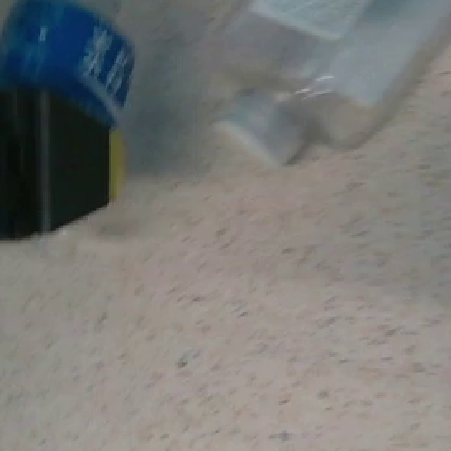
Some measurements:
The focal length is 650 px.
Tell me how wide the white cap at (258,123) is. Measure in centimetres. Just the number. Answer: 3
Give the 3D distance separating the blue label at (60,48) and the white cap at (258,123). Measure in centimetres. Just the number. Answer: 10
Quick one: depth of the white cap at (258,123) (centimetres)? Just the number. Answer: 31
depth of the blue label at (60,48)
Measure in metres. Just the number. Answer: 0.29
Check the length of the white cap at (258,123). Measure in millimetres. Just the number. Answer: 40
